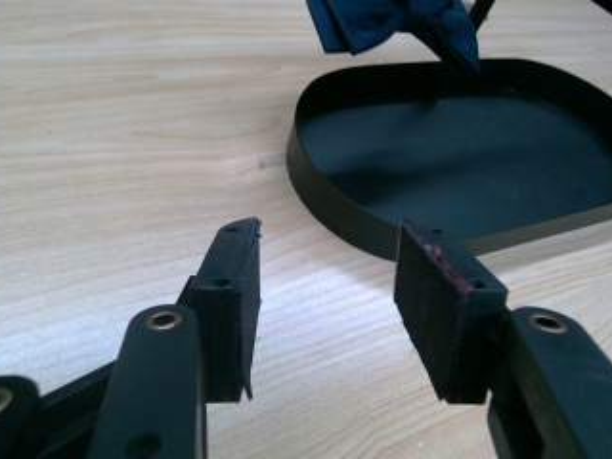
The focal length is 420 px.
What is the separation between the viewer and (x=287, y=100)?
31.1 centimetres

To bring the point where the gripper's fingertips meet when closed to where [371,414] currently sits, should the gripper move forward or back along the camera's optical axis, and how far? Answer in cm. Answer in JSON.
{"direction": "forward", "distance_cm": 7.4}

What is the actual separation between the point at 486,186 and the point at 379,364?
16.2 cm

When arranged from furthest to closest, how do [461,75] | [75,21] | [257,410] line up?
[461,75] > [75,21] > [257,410]

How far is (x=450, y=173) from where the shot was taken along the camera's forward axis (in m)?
0.30

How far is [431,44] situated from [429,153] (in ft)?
0.30

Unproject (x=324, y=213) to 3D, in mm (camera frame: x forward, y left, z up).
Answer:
(240, -10, 9)

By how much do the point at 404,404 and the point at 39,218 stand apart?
0.664ft

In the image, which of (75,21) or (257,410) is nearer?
(257,410)

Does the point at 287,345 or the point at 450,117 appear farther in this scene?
the point at 450,117

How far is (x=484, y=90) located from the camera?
374 mm

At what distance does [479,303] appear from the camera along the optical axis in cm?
7.3

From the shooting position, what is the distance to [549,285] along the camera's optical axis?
259 millimetres

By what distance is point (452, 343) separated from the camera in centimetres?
7.6

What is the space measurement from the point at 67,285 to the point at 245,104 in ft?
0.57

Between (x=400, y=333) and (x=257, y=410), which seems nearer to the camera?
(x=257, y=410)

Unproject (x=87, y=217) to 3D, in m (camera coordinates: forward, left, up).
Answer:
(0.213, 0.115, 0.007)

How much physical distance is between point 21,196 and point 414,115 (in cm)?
27.1

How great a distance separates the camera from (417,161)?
29.6cm

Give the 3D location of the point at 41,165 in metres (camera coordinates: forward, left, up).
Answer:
(0.226, 0.149, 0.036)

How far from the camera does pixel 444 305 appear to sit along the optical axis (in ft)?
0.26

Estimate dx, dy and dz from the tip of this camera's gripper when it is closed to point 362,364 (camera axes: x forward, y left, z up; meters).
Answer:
(0.087, -0.022, -0.057)

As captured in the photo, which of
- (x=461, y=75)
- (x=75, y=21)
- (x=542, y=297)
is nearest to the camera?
(x=542, y=297)

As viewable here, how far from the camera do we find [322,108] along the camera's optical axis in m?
0.30

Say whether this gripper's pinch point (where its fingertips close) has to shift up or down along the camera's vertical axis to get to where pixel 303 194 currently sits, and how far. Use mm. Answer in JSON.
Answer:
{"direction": "up", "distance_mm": 29}

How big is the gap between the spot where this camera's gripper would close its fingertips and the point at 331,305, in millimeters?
108
